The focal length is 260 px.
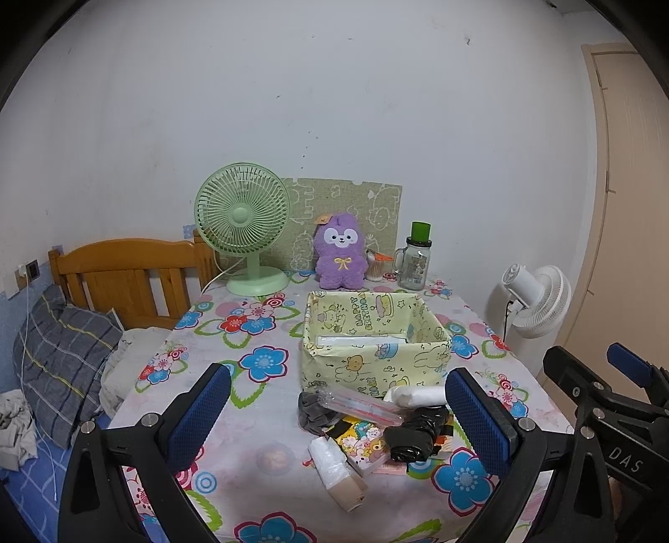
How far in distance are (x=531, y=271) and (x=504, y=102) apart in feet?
2.32

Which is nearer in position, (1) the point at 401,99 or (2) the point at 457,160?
(1) the point at 401,99

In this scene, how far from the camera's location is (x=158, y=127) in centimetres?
54.7

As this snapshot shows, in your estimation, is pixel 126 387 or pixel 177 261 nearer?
pixel 126 387

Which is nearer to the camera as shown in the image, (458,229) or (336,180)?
(336,180)

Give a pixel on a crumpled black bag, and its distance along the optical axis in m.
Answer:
[412,435], 0.217 m

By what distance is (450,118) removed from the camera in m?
0.63

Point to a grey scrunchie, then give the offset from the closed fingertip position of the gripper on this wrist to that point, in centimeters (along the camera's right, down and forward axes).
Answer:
[312,414], offset (-2.9, 10.8, 14.5)

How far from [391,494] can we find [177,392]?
32.6 centimetres

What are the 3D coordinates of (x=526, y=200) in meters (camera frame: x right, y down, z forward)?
(0.732, -0.354, 0.753)

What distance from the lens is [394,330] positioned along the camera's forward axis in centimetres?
46.3

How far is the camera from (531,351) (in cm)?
109.3

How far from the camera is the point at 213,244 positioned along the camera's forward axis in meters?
0.53

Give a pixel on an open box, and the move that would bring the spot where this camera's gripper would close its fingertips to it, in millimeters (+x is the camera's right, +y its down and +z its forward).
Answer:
(376,355), offset (48, 43, 174)

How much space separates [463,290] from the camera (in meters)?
0.89

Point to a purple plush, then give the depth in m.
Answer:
(340, 257), 0.668 m

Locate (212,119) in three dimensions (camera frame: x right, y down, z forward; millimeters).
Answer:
(-373, -517, 574)

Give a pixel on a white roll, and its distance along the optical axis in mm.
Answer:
[414,395], 256 mm

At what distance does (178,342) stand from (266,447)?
0.29 metres

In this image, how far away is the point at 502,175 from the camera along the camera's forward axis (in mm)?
712

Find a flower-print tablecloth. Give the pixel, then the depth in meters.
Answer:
[259, 364], 0.402 meters

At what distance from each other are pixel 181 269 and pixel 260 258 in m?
0.28

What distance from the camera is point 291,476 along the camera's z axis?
22.9 centimetres
